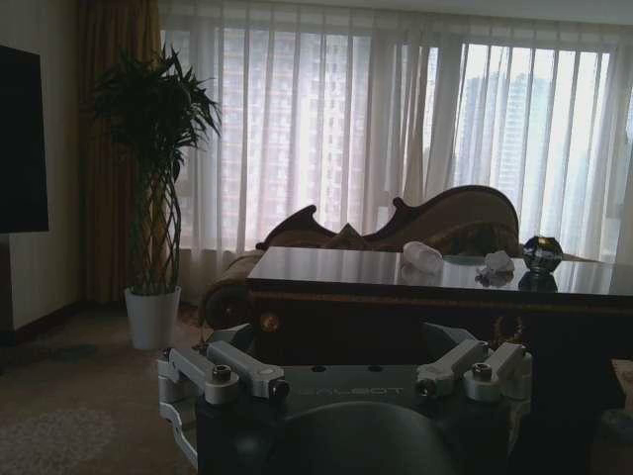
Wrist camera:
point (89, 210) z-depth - 2.79 m
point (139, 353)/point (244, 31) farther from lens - point (244, 31)
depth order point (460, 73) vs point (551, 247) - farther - point (460, 73)
